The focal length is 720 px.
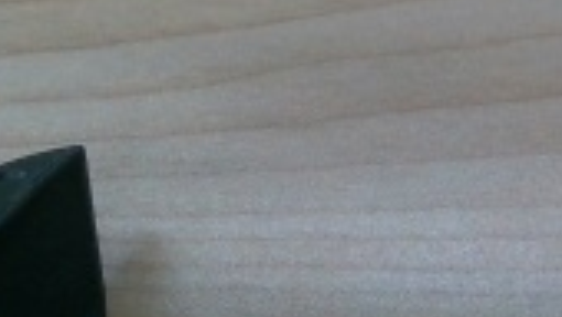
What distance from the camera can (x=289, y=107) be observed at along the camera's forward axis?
0.364 ft

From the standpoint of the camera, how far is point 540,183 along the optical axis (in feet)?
0.329

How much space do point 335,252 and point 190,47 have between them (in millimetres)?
42

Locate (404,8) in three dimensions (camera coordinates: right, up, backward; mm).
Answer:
(20, 25, -116)

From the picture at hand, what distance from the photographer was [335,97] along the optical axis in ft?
0.363

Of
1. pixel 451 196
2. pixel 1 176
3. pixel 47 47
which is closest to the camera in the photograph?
pixel 1 176

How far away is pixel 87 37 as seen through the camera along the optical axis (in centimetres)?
12.1

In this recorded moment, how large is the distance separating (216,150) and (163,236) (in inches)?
0.58

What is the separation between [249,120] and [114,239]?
26 mm

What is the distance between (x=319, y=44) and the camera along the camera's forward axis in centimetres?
11.5

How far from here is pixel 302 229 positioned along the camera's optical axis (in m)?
0.102

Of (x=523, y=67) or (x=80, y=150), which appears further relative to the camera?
(x=523, y=67)

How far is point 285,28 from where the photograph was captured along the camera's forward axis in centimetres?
11.7

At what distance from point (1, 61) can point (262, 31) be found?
0.137 feet

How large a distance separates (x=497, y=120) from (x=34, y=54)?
0.243ft

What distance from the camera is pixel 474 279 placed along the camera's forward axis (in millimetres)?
96

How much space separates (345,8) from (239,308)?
51 mm

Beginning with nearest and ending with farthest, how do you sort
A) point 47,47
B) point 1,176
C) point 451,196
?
point 1,176, point 451,196, point 47,47

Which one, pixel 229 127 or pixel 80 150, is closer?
pixel 80 150

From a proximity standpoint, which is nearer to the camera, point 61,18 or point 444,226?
point 444,226

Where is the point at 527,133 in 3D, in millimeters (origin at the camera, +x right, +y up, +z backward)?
(37, 4, -104)

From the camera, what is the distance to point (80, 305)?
0.088 meters

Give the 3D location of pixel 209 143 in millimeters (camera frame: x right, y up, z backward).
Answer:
(-10, 2, -110)
